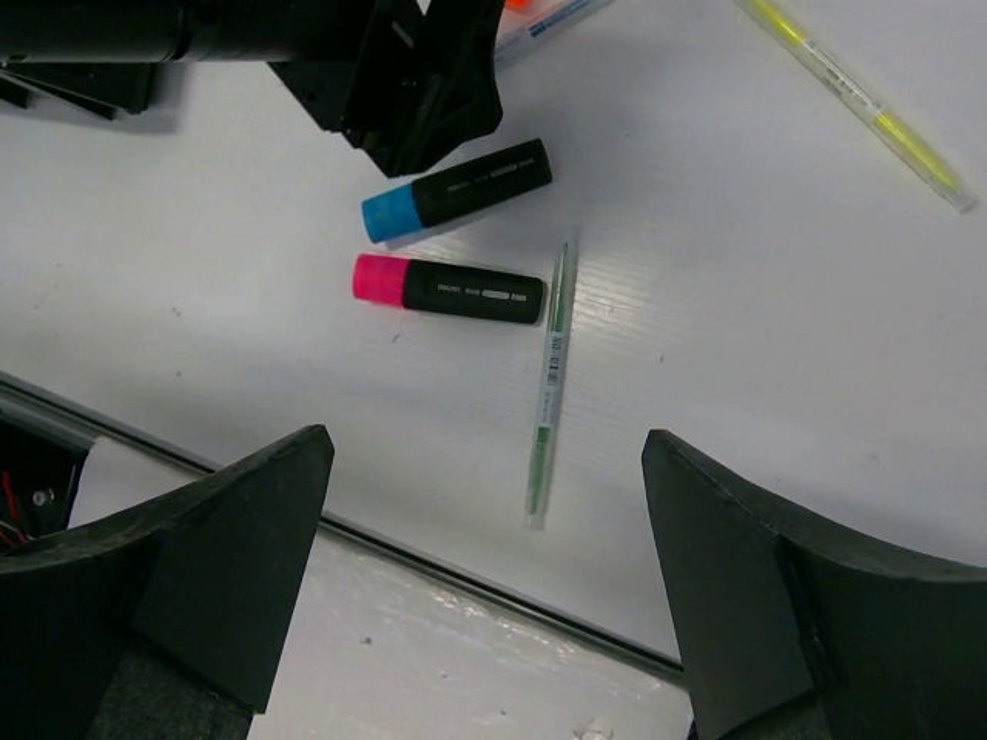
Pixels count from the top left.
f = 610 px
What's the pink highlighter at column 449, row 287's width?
1 inch.

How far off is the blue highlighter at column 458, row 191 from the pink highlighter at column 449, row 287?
2 inches.

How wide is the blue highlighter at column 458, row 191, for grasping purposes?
1 inch.

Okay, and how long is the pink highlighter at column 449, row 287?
4 inches.

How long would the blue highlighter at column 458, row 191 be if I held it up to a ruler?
4 inches.

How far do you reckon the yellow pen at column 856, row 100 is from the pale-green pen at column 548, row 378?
7 inches.

